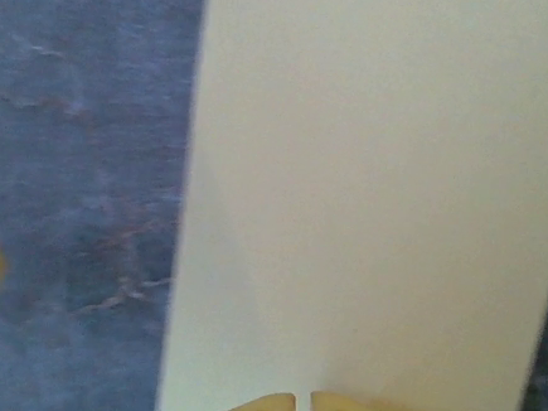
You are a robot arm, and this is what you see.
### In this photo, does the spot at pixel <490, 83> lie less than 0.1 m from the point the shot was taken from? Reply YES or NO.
YES.

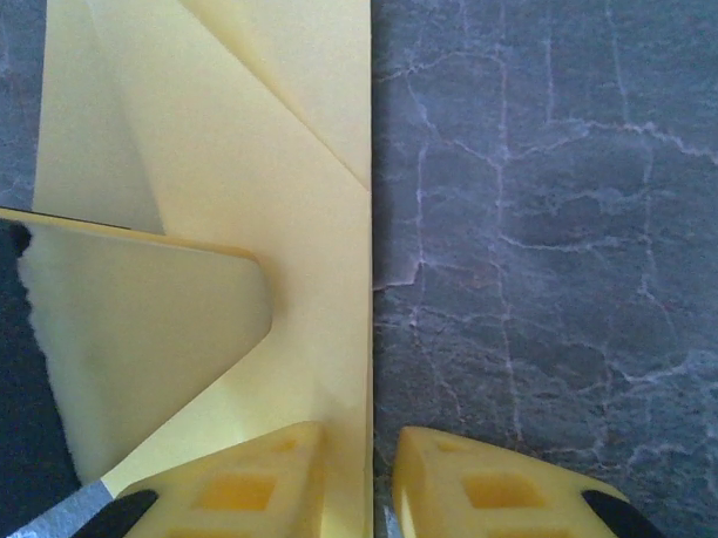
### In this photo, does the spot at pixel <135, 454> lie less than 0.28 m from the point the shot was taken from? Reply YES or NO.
YES.

